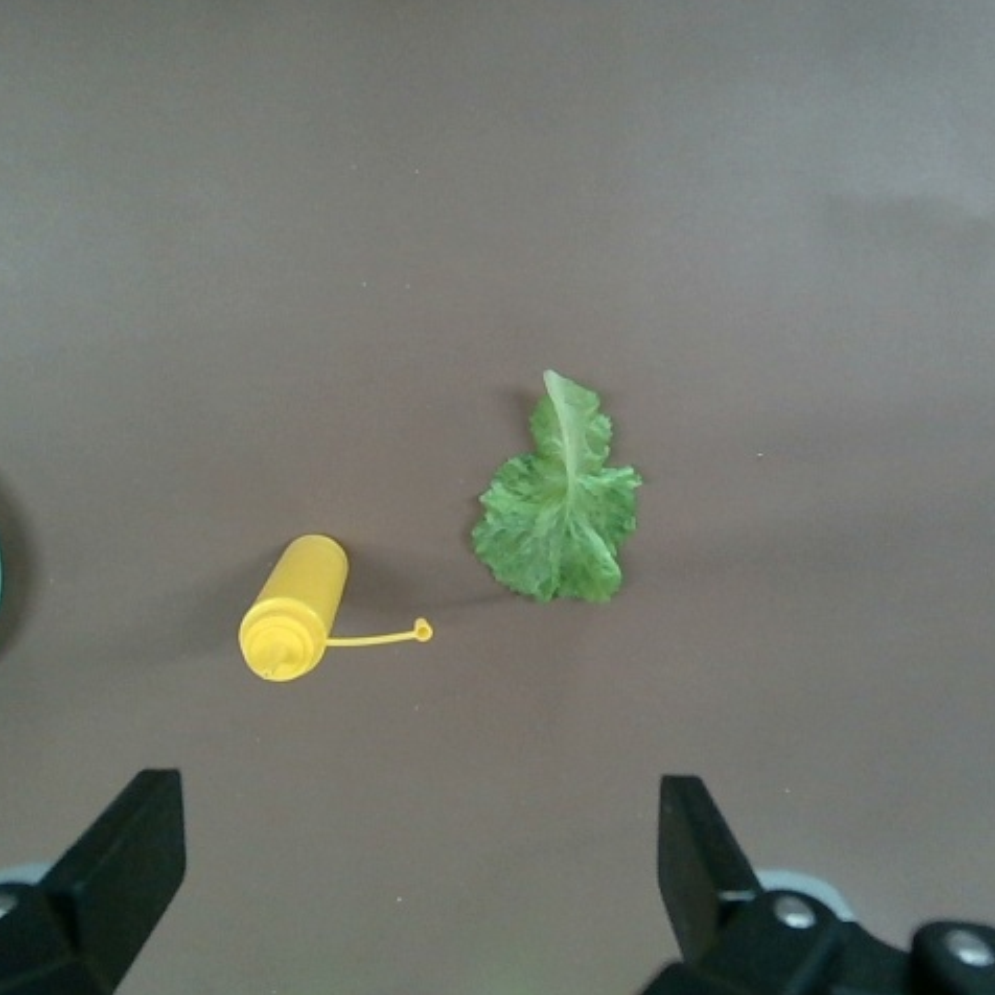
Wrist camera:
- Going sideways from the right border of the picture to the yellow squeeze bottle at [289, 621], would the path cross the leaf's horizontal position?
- Yes.
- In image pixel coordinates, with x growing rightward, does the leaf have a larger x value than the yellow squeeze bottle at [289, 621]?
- Yes.
